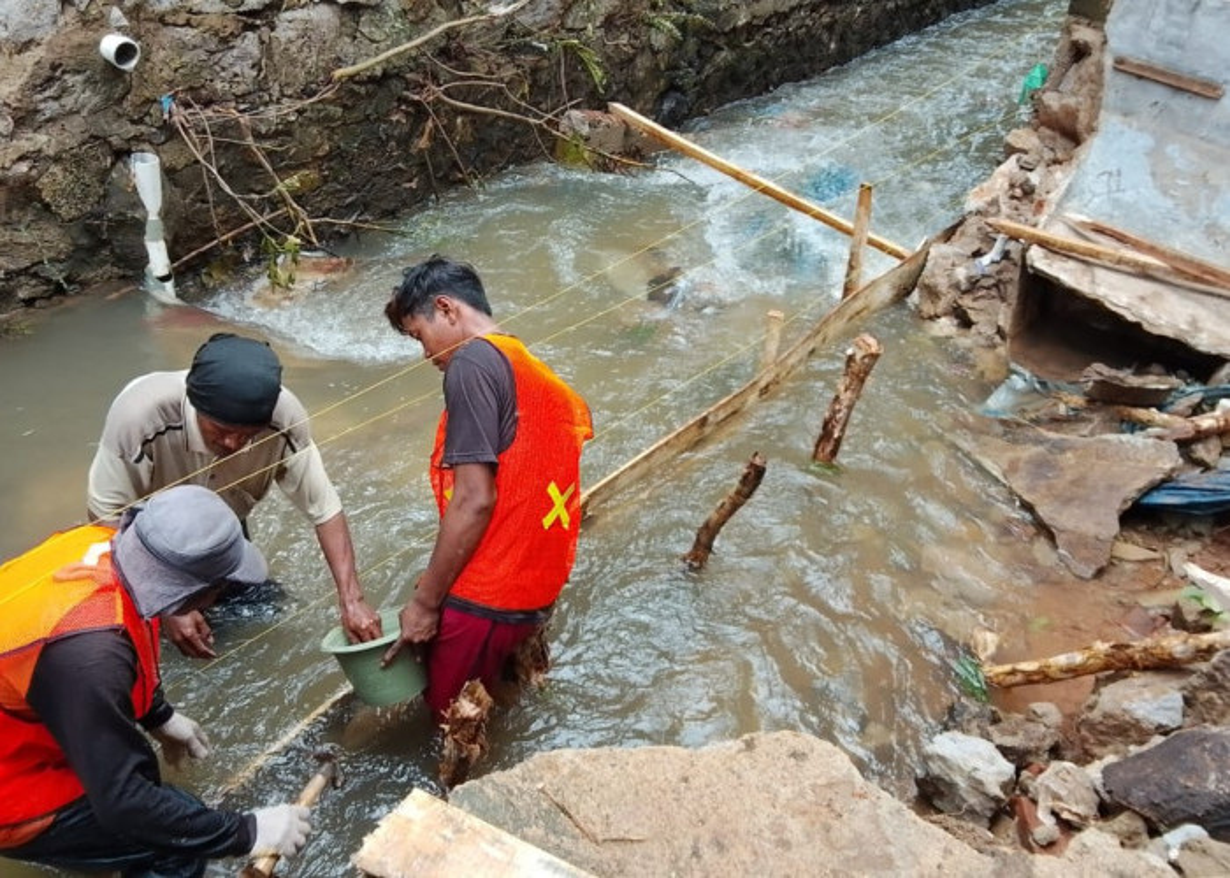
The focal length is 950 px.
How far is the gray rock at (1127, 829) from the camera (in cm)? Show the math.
Edges: (1108, 816), (1146, 843)
Physical size ≈ 15.7 cm
Size in pixels = √((1146 - 1108)² + (843 - 816)²) = 47 px
Depth = focal length × physical size / size in pixels = 950 × 15.7 / 47 = 317.3 cm
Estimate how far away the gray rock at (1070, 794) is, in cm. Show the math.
Edges: (1033, 795), (1099, 795)
Physical size ≈ 23.4 cm
Size in pixels = 1099 - 1033 = 66 px
Depth = focal length × physical size / size in pixels = 950 × 23.4 / 66 = 336.8 cm
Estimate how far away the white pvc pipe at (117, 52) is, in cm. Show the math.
Edges: (100, 39), (139, 61)
Physical size ≈ 32.5 cm
Size in pixels = √((139 - 100)² + (61 - 39)²) = 45 px
Depth = focal length × physical size / size in pixels = 950 × 32.5 / 45 = 686.1 cm
